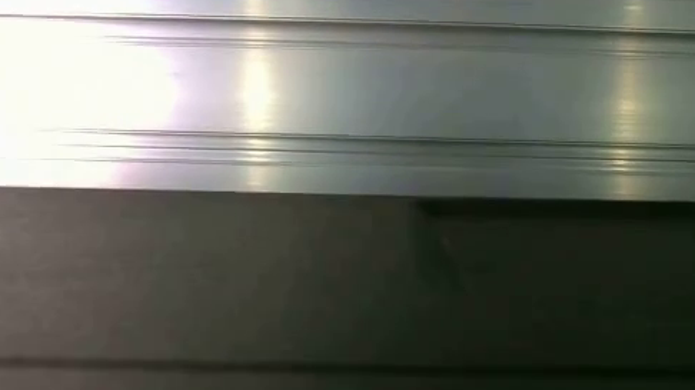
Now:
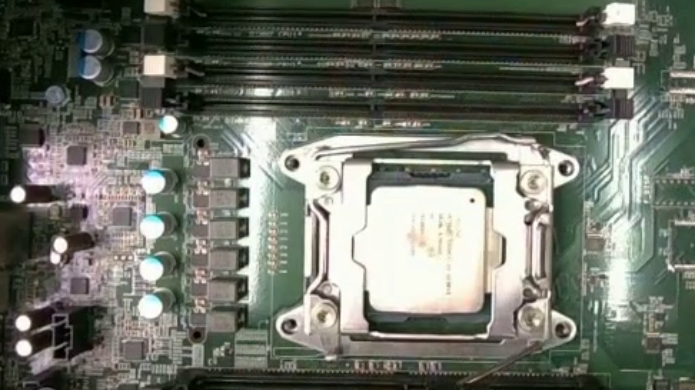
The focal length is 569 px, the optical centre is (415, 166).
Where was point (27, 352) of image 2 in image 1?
out of view
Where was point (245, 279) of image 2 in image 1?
out of view
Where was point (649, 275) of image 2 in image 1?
out of view
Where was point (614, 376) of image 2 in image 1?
out of view
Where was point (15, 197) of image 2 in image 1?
out of view
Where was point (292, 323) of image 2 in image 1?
out of view
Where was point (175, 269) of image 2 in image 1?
out of view
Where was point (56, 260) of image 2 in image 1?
out of view
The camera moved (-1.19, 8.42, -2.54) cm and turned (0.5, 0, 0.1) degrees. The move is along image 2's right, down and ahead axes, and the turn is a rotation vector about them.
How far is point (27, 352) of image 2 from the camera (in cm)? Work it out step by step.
In image 1: out of view, so can't triangulate
Depth by eye ~ 18.1 cm
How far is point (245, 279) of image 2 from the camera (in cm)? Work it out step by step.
In image 1: out of view, so can't triangulate
Depth by eye ~ 19.4 cm
